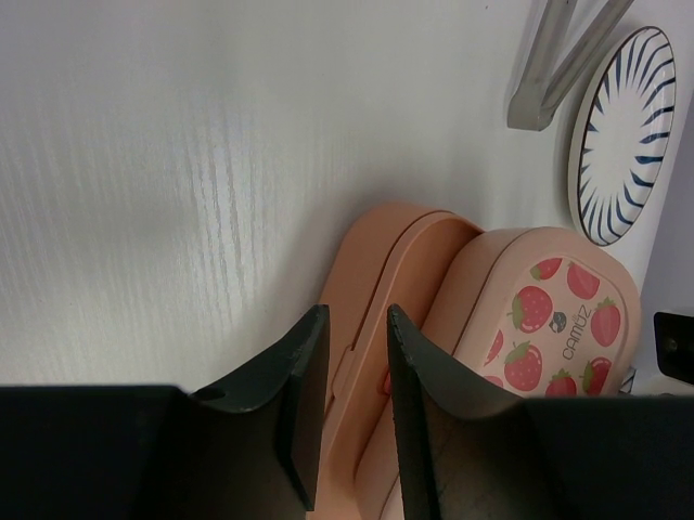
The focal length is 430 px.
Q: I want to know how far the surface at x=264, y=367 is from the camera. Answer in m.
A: 0.090
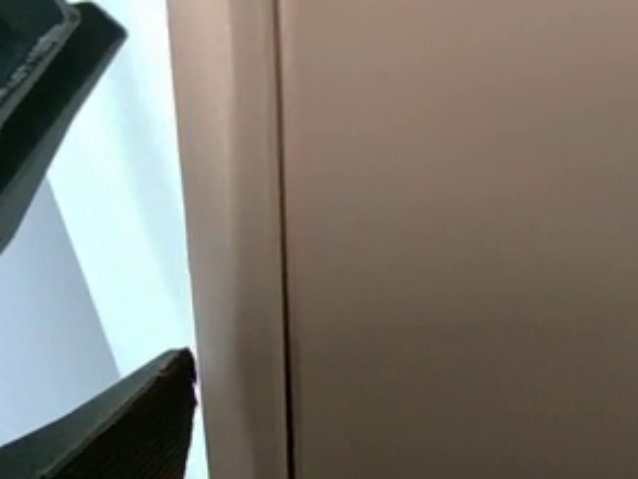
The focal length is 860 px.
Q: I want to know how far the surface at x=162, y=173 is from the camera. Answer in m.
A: 0.453
